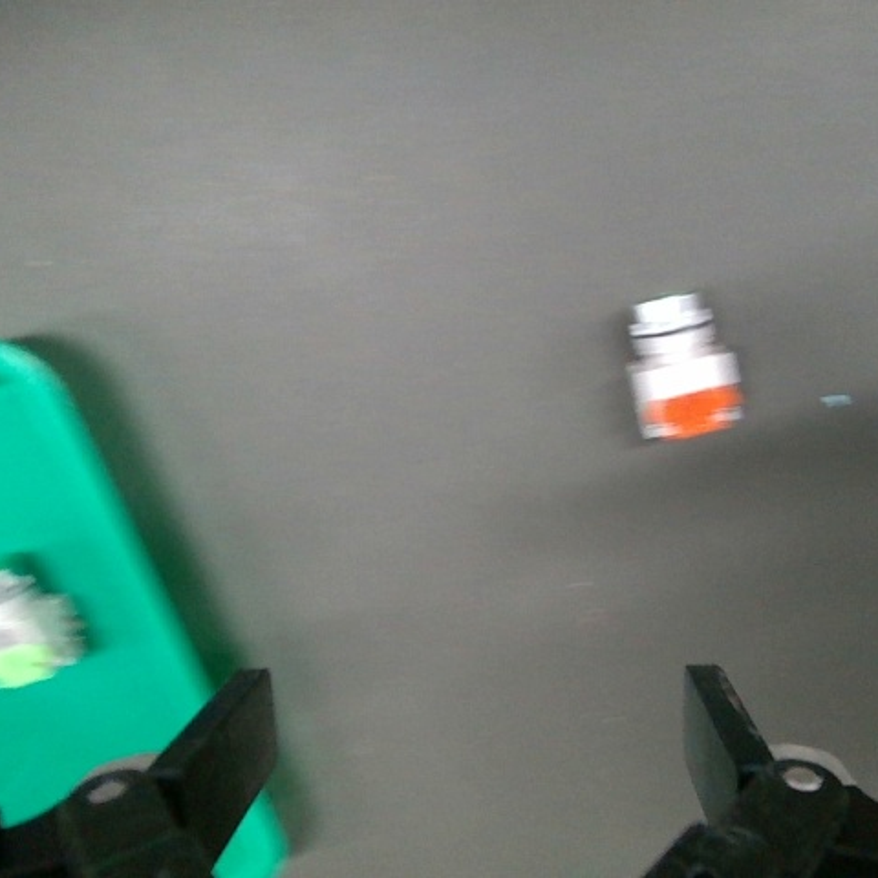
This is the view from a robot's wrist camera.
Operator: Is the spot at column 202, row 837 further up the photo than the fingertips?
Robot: No.
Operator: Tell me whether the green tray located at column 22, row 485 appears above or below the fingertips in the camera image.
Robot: In the camera image, the green tray located at column 22, row 485 is above the fingertips.
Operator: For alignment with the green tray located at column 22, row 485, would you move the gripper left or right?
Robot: Easy: left.
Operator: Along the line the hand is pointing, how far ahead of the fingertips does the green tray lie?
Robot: 19.9 cm or so.
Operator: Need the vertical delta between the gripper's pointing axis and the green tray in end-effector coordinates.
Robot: That's 2.5 cm up, gripper frame.
